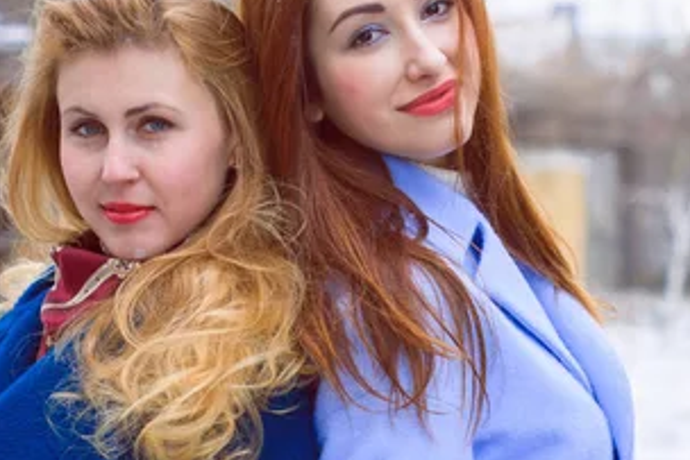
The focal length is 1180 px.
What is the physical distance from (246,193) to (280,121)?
0.12 meters

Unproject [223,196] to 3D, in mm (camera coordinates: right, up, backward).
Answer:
(-166, 46, -1646)

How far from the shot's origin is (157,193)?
5.15ft

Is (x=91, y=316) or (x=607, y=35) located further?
(x=607, y=35)

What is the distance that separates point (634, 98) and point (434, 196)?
10.8 m

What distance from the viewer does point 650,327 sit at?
1184 centimetres

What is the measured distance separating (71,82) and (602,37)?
8245mm

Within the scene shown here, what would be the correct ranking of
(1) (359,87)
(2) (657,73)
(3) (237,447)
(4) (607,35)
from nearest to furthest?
(3) (237,447), (1) (359,87), (4) (607,35), (2) (657,73)

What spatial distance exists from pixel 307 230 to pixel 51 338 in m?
0.38

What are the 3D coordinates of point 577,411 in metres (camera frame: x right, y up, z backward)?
(0.31, -0.24, -1.56)

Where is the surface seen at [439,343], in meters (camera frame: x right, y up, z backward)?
(0.12, -0.14, -1.45)

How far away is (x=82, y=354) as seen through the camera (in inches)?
58.8

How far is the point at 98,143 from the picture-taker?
1.60 metres

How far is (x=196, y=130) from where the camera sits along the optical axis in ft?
5.23

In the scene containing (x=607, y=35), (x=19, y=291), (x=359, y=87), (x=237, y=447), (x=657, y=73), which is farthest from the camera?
(x=657, y=73)

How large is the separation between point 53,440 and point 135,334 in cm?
16

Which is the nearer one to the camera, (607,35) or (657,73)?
(607,35)

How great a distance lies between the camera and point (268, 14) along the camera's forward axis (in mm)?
1668

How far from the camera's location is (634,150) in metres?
13.4

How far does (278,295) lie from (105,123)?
0.33 metres

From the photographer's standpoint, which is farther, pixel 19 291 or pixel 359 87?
pixel 19 291

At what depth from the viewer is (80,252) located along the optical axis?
168 centimetres

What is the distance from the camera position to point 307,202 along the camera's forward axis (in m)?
1.60
